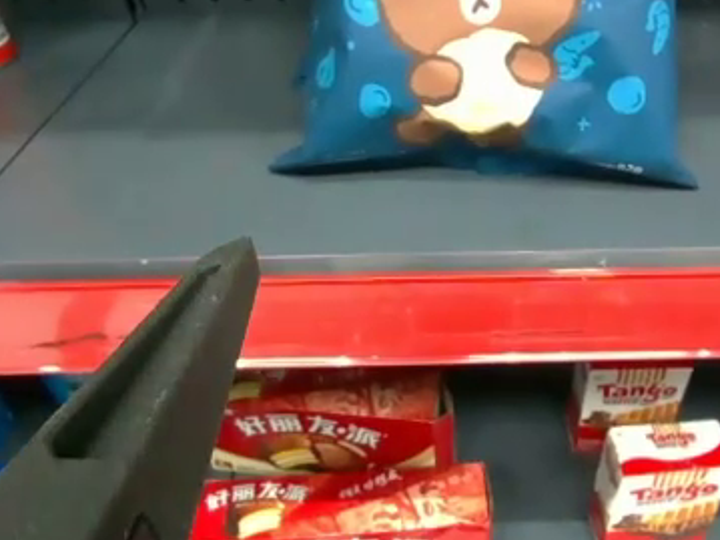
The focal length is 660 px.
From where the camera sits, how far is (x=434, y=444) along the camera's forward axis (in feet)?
1.979

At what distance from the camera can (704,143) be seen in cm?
32.7

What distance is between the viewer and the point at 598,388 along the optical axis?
593mm

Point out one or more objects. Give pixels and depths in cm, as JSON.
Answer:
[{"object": "blue bear bag", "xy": [490, 43], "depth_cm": 29.5}]

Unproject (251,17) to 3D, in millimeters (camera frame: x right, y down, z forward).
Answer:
(-79, -193, 521)

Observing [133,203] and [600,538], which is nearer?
[133,203]

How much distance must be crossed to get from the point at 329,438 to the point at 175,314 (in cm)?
53.8

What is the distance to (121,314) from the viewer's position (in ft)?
0.983

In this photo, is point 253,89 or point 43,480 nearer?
point 43,480

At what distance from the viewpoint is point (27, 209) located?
34.5 centimetres

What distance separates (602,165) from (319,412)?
1.272 feet

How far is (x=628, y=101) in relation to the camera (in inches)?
11.03

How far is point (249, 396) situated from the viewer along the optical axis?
622 millimetres

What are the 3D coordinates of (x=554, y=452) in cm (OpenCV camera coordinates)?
(20.3, 19.0, 65.2)

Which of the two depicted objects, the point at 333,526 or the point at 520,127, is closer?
the point at 520,127

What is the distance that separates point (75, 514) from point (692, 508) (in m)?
0.578

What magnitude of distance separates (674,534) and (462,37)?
19.20 inches

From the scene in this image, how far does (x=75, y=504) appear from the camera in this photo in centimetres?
7.5
